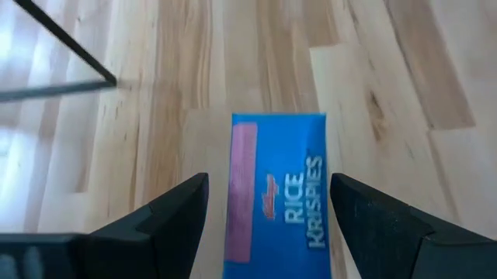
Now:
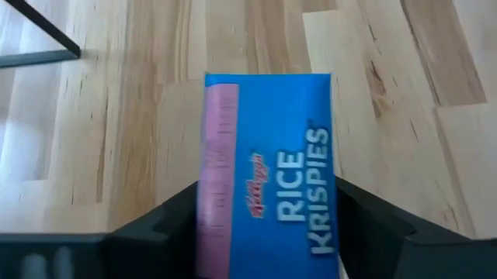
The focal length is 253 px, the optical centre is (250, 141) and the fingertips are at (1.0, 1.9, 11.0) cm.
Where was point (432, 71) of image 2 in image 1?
[425, 98]
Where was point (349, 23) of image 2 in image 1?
[350, 56]
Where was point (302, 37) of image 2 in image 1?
[309, 69]
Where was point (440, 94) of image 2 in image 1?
[432, 119]
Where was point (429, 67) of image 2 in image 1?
[422, 95]
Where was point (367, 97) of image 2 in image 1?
[368, 122]
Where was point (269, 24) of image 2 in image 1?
[279, 57]
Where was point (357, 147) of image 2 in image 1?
[359, 167]
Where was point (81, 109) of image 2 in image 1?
[116, 131]
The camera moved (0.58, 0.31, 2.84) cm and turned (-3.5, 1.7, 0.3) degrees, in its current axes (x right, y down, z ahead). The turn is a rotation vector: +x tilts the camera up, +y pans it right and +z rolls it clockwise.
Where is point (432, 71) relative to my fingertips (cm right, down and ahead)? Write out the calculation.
Same point in image 1: (425, 98)
Lens distortion: small
Without the rotation = (425, 98) rotated by (3.5, -1.7, -0.3) degrees = (416, 82)
Shift in x = 416 - 432 = -16 px
Pixels from centre = 416 - 250 = 166 px
Depth = (focal length · move right - pixels from centre · move ahead) / shift = (253 · 0.58 - 166 · 2.84) / (-16) = (146.74 - 471.44) / (-16) = -324.7 / (-16) = 20.3 cm
Right of the camera ≈ 14.9 cm
Down from the camera ≈ -5.7 cm
From the fingertips = (right, down, depth) - fingertips = (14.9, -5.7, 20.3) - (1.0, 1.9, 11.0) = (13.9, -7.6, 9.3) cm
Would the fingertips close on that exact spot? no
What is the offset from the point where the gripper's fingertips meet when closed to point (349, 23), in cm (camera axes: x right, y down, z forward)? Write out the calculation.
Same point in image 1: (350, 56)
Lens distortion: small
Without the rotation = (350, 56) rotated by (3.5, -1.7, -0.3) degrees = (343, 39)
Shift in y = 39 - 23 = 16 px
Pixels from centre = 39 - 141 = -102 px
Depth = (focal length · move down - pixels from centre · move ahead) / shift = (253 · 0.31 - (-102) · 2.84) / 16 = (78.43 - (-289.68)) / 16 = 368.11 / 16 = 23.0 cm
Right of the camera ≈ 9.1 cm
Down from the camera ≈ -10.9 cm
From the fingertips = (right, down, depth) - fingertips = (9.1, -10.9, 23.0) - (1.0, 1.9, 11.0) = (8.1, -12.8, 12.0) cm
Would the fingertips close on that exact spot? no
